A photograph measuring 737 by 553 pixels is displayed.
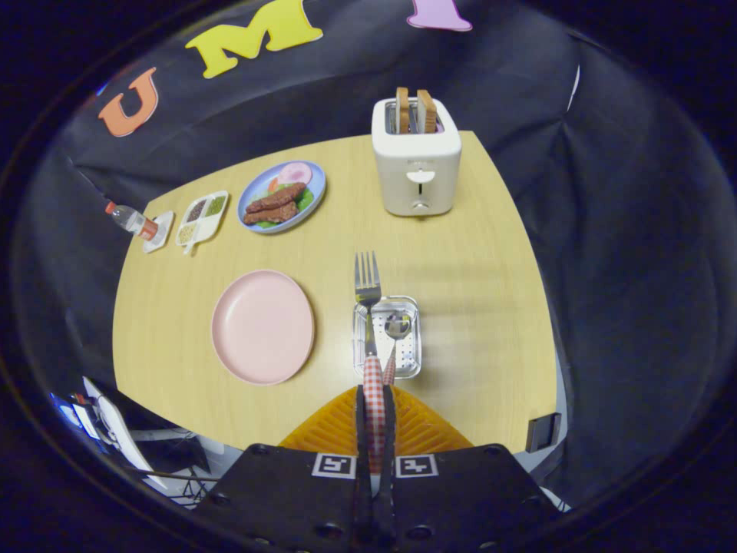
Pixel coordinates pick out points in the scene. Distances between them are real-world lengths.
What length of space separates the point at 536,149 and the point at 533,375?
2.686ft

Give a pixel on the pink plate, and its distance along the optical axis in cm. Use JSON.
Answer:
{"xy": [263, 326], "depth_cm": 38.1}

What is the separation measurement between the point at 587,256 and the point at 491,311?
1.826 feet

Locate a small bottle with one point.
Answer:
(130,220)

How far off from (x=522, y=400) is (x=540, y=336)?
11.8cm

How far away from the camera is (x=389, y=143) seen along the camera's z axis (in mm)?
286

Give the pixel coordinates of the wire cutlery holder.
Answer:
(385, 342)

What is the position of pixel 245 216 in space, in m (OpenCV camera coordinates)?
(-0.260, -0.143, 0.461)

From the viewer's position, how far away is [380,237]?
1.396ft

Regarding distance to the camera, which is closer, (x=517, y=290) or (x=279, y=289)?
(x=517, y=290)

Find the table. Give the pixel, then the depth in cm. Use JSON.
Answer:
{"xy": [470, 253], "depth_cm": 38.7}

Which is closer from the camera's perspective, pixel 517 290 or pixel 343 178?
pixel 517 290

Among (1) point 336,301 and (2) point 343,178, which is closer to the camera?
(1) point 336,301

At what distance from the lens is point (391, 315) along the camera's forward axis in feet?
1.146

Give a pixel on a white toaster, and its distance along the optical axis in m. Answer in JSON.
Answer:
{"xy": [417, 157], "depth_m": 0.282}

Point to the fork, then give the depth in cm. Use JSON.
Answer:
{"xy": [368, 288], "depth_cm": 19.2}

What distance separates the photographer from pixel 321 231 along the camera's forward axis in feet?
1.477

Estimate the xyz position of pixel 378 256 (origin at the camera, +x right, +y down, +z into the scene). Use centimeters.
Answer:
(1.7, -3.7, 41.1)

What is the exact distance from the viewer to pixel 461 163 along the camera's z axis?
1.562 ft

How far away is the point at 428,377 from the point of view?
313mm

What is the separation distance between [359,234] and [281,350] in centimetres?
26.2

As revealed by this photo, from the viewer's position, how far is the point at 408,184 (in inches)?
13.03

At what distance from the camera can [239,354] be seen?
362 millimetres
